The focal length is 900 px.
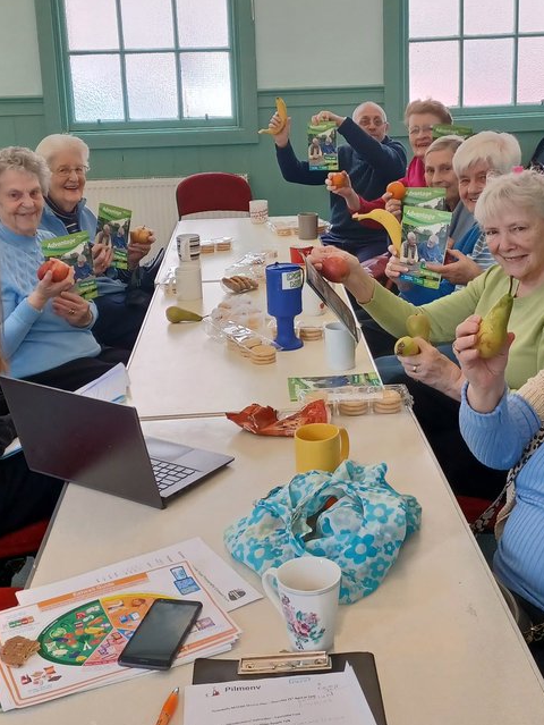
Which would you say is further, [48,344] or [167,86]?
[167,86]

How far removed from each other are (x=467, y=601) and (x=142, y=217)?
200 inches

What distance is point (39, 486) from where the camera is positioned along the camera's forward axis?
84.4 inches

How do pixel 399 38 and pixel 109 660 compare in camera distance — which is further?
pixel 399 38

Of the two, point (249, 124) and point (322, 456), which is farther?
point (249, 124)

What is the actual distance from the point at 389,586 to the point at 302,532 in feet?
0.50

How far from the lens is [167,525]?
1592mm

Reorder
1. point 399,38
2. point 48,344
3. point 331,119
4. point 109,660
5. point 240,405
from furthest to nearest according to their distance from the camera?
point 399,38 > point 331,119 > point 48,344 > point 240,405 > point 109,660

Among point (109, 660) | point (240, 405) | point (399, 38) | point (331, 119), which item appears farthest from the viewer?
point (399, 38)

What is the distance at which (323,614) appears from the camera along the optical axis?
3.99ft

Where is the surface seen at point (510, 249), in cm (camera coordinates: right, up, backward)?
(63, 30, -235)

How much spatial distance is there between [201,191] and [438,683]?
14.4 feet

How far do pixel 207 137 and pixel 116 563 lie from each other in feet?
16.0

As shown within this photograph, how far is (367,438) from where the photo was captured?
1.90 meters

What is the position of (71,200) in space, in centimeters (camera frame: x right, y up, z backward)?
(-85, 69, -380)

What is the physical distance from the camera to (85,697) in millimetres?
1200

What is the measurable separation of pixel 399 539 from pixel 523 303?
1140mm

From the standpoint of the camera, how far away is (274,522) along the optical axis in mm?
1497

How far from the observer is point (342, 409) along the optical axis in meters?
2.03

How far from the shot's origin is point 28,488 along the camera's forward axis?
2.16 meters

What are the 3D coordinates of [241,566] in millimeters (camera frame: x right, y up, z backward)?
(-46, -315, -1454)

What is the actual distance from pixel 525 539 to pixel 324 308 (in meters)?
1.34

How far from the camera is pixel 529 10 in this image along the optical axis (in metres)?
5.92
